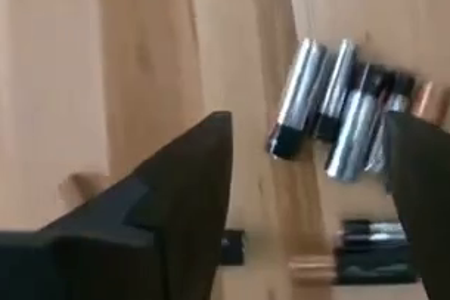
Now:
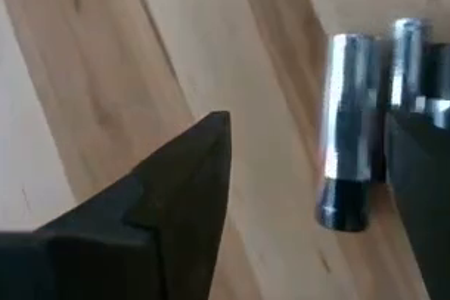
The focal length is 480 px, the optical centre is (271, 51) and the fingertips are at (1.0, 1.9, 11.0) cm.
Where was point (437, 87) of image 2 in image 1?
[356, 84]
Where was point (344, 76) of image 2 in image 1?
[303, 67]
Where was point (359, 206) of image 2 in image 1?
[294, 145]
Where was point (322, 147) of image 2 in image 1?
[279, 106]
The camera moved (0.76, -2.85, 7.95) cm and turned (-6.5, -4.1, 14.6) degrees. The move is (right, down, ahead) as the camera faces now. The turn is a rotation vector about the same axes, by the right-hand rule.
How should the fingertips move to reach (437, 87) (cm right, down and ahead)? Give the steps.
Same point in image 1: (356, 84)
Lens distortion: small
Without the rotation = (356, 84) rotated by (6.5, 4.1, -14.6) degrees = (390, 3)
Shift in y = 3 - 87 = -84 px
Pixels from centre = 3 - 51 = -48 px
Depth = (focal length * move down - pixels from centre * move ahead) / shift = (480 * (-2.85) - (-48) * 7.95) / (-84) = (-1368 - (-381.6)) / (-84) = -986.4 / (-84) = 11.7 cm
Right of the camera = (x - centre x) * depth / focal length = (437 - 271) * 11.7 / 480 = 4.0 cm
Down from the camera = (y - centre y) * depth / focal length = (87 - 51) * 11.7 / 480 = 0.9 cm
From the fingertips = (right, down, depth) - fingertips = (4.0, 0.9, 11.7) - (1.0, 1.9, 11.0) = (3.0, -1.0, 0.7) cm
Between the fingers? maybe
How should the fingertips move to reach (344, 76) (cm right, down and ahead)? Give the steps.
Same point in image 1: (303, 67)
Lens distortion: small
Without the rotation = (303, 67) rotated by (6.5, 4.1, -14.6) degrees = (334, 0)
Shift in y = 0 - 76 = -76 px
Pixels from centre = 0 - 51 = -51 px
Depth = (focal length * move down - pixels from centre * move ahead) / shift = (480 * (-2.85) - (-51) * 7.95) / (-76) = (-1368 - (-405.45)) / (-76) = -962.55 / (-76) = 12.7 cm
Right of the camera = (x - centre x) * depth / focal length = (344 - 271) * 12.7 / 480 = 1.9 cm
Down from the camera = (y - centre y) * depth / focal length = (76 - 51) * 12.7 / 480 = 0.7 cm
From the fingertips = (right, down, depth) - fingertips = (1.9, 0.7, 12.7) - (1.0, 1.9, 11.0) = (0.9, -1.2, 1.7) cm
Between the fingers? no
